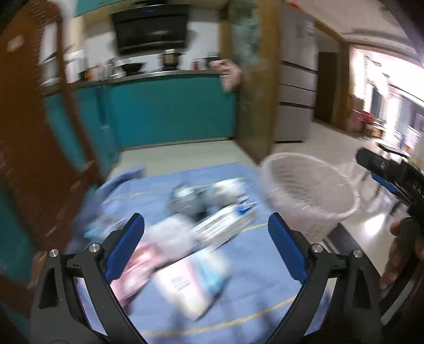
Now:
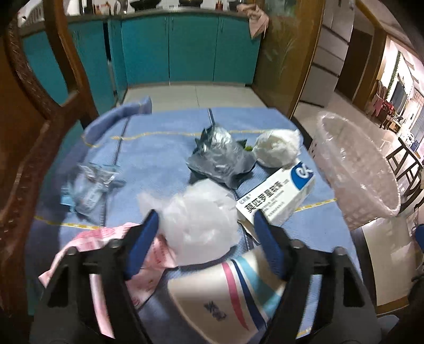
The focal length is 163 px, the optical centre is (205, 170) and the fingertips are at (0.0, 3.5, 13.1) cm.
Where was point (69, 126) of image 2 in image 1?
[88, 187]
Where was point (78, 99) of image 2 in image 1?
[93, 168]
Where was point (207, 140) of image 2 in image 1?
[173, 195]
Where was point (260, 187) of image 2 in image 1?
[210, 218]
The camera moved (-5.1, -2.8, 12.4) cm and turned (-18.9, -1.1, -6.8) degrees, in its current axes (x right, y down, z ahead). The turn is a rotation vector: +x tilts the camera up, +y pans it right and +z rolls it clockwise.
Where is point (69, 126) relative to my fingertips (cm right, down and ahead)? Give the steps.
Match in image 1: (88, 187)
Lens distortion: too large to triangulate
Depth by eye ≈ 17.6 cm
Right of the camera ≈ -20.4 cm
Down from the camera ≈ -6.7 cm
Offset = (right, down, depth) − fingertips = (-20.4, -6.7, 17.6) − (0.0, 3.5, 13.1) = (-20.4, -10.2, 4.5) cm
Would the fingertips close on that exact spot? no
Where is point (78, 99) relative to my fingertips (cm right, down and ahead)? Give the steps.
Match in image 1: (93, 168)
Lens distortion: too large to triangulate
Depth by eye ≈ 19.3 cm
Right of the camera ≈ -21.3 cm
Down from the camera ≈ -11.9 cm
Offset = (right, down, depth) − fingertips = (-21.3, -11.9, 19.3) − (0.0, 3.5, 13.1) = (-21.3, -15.4, 6.2) cm
Would the fingertips close on that exact spot? no
